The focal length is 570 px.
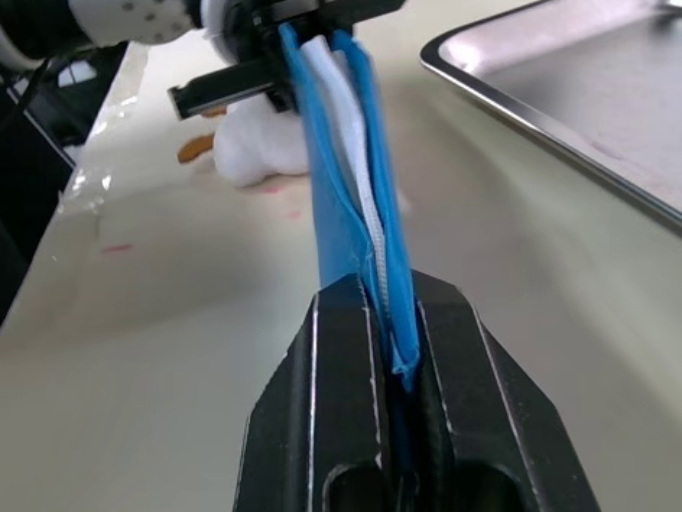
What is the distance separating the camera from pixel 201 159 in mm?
319

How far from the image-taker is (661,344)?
0.509 feet

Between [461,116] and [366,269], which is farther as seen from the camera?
[461,116]

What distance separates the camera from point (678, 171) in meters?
0.220

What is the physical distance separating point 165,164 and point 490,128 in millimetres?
182

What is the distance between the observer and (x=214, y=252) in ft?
0.789

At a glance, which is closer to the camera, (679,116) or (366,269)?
(366,269)

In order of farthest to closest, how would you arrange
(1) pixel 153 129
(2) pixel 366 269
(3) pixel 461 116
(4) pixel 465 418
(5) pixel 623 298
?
(1) pixel 153 129
(3) pixel 461 116
(5) pixel 623 298
(2) pixel 366 269
(4) pixel 465 418

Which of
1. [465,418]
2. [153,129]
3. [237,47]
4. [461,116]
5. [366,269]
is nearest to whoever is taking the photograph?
[465,418]

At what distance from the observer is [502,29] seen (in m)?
0.346

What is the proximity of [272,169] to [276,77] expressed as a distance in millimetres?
52

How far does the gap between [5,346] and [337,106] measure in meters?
0.183

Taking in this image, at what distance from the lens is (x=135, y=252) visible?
255mm

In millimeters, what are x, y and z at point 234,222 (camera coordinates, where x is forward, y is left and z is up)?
(257, 49, 16)

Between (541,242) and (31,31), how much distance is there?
0.280 meters

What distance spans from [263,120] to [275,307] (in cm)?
11.2

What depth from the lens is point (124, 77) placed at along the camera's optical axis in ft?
1.690

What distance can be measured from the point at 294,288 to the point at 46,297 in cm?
11.5

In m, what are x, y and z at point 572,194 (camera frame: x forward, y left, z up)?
(0.220, -0.089, 0.024)

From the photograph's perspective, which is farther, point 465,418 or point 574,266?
point 574,266

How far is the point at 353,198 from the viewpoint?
10.0 centimetres

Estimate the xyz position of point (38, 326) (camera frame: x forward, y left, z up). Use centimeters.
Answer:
(22.5, 12.3, -2.8)

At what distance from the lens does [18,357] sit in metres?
0.211
